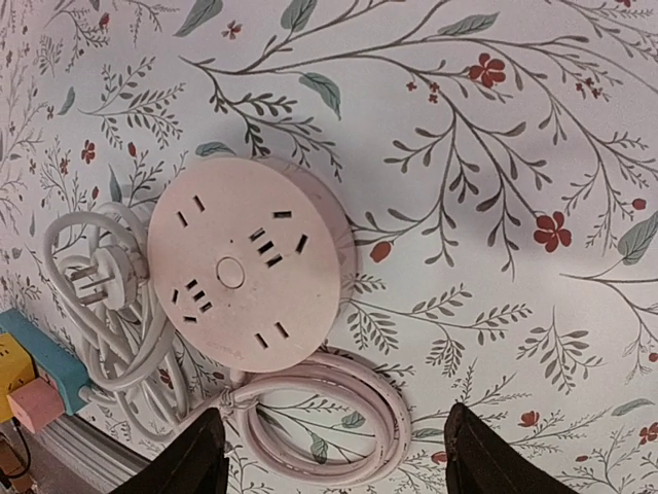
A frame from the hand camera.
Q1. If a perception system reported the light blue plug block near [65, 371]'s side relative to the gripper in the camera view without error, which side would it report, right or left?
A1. left

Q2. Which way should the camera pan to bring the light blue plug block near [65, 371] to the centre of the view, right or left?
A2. left

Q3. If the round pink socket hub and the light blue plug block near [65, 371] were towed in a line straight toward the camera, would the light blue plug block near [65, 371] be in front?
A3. no

